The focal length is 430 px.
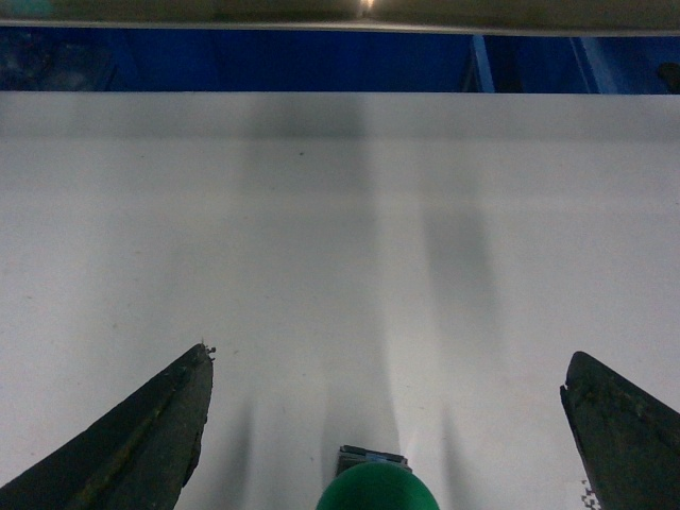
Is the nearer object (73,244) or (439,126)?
(73,244)

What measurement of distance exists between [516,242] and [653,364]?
3.62 inches

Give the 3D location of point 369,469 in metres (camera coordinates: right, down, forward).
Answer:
(0.007, 0.063, 0.127)

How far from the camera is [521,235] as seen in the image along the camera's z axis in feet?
0.795

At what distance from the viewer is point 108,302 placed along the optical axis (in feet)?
0.722

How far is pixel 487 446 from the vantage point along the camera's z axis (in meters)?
0.194

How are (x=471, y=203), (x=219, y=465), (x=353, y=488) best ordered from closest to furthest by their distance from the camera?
1. (x=353, y=488)
2. (x=219, y=465)
3. (x=471, y=203)

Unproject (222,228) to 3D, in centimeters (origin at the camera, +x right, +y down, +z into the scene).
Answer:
(-7.0, -1.9, 23.8)

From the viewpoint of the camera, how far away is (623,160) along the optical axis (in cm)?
27.0

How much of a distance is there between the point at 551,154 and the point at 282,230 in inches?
6.98

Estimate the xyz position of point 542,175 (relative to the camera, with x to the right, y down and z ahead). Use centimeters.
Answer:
(12.1, -5.3, 26.1)

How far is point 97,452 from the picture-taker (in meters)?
0.066

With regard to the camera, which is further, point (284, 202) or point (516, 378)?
point (284, 202)

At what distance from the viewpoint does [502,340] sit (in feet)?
0.707

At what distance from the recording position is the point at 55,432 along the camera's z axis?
0.196m

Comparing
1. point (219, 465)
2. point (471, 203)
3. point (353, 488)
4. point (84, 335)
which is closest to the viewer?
point (353, 488)

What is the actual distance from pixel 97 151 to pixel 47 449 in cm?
16.8

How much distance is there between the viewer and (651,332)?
0.731 feet

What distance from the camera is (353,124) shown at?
0.886ft

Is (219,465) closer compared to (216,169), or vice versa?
(219,465)

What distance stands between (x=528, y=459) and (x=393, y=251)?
12.0cm

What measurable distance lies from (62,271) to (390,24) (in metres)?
0.210

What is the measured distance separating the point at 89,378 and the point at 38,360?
0.029 meters
